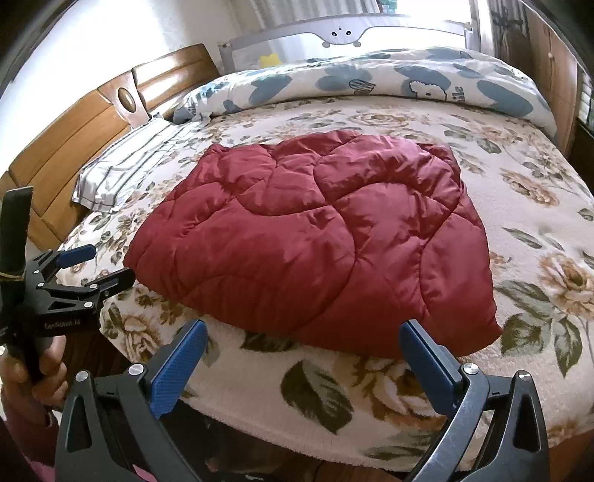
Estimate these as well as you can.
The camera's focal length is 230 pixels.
Can you tell if the surface at (242, 165) is more than 700 mm away from the camera? No
Can you tell if the surface at (387, 380) is more than 100 mm away from the camera? Yes
Can you tell if the surface at (333, 387) is more than 260 mm away from the camera? No
Can you tell if the surface at (331, 345) is more than 100 mm away from the camera? Yes
